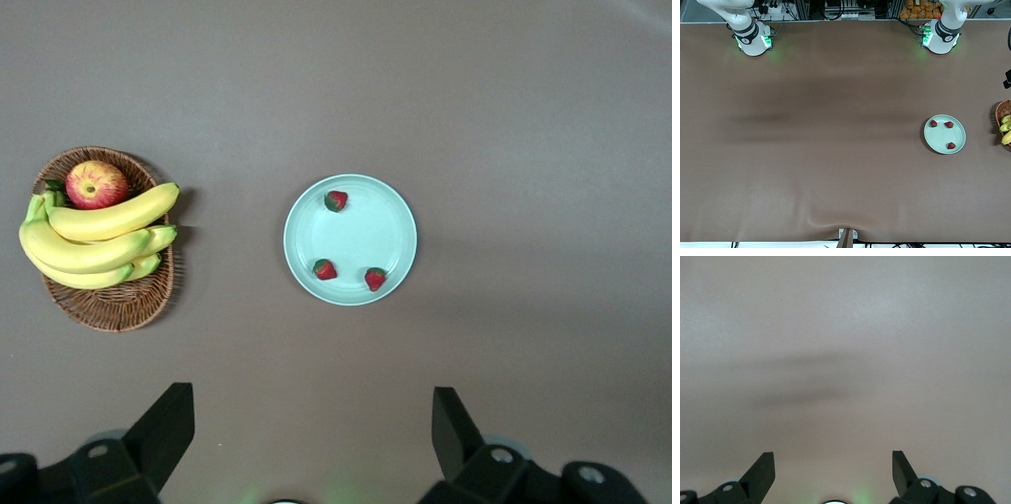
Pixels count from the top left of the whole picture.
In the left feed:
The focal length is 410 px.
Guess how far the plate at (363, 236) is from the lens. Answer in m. 0.628 metres
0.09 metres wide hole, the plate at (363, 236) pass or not no
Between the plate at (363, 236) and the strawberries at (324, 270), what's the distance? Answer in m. 0.080 metres
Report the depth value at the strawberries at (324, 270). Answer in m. 0.614 metres
